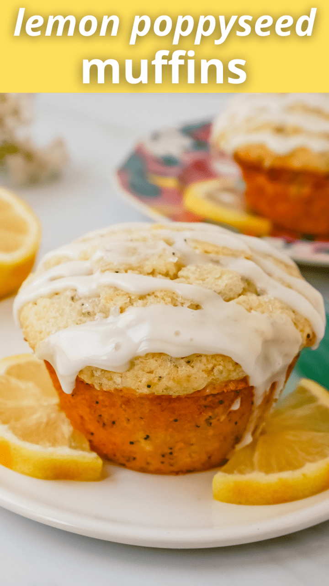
the glazed muffin seen at <169, 337> distance from viewpoint: 248 mm
the white glaze drizzle seen at <171, 322> distance from viewpoint: 251 mm
range to the lemon slice seen at <224, 205>: 430 mm
estimated 3D distance, the lemon slice seen at <224, 205> to the muffin bottom seen at <163, 424>: 187 mm
the muffin bottom seen at <163, 424> camera range: 262 mm
the surface at <26, 471> distance from lens: 256 mm
the surface at <125, 277> depth value: 263 mm
